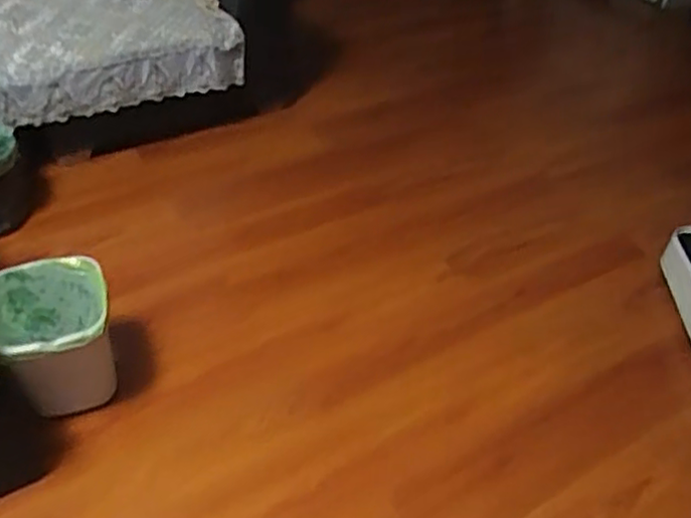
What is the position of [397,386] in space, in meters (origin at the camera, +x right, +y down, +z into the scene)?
(0.130, 0.318, 1.652)

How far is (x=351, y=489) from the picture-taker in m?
1.442

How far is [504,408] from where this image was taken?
1.594m

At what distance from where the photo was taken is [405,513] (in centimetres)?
140.6

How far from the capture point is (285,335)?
172.9 cm

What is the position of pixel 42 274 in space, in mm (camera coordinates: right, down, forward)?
(-657, 33, 1443)

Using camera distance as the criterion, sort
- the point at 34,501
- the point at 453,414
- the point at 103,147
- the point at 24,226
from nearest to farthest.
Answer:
the point at 34,501
the point at 453,414
the point at 24,226
the point at 103,147

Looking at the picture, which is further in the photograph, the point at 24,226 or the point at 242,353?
the point at 24,226

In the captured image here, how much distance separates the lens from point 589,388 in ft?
5.416

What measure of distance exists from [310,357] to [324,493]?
0.371 meters

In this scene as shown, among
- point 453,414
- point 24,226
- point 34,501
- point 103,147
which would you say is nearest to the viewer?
point 34,501

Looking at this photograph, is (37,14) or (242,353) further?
(37,14)

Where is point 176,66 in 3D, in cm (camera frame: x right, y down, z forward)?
(-52.9, -60.2, 207.9)

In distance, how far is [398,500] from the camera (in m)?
1.427

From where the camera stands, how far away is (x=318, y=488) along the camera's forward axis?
144.0 cm

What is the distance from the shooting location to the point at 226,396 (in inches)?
62.02

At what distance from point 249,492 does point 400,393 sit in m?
0.434

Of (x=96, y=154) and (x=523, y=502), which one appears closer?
(x=523, y=502)

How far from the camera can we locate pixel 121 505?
1388 mm

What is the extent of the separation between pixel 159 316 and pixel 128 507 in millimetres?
564

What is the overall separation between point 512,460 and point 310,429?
18.28 inches

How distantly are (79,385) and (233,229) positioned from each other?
0.691m

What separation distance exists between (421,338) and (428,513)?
19.04 inches
